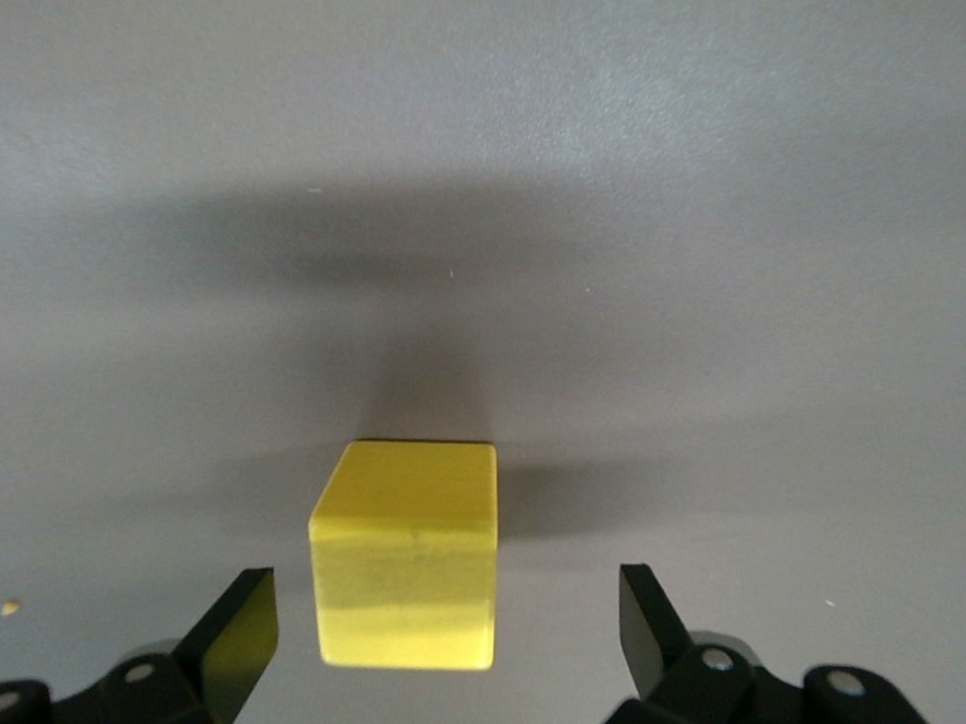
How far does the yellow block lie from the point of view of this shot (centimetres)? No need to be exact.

About 15 centimetres.

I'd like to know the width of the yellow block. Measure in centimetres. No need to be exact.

About 5 centimetres.

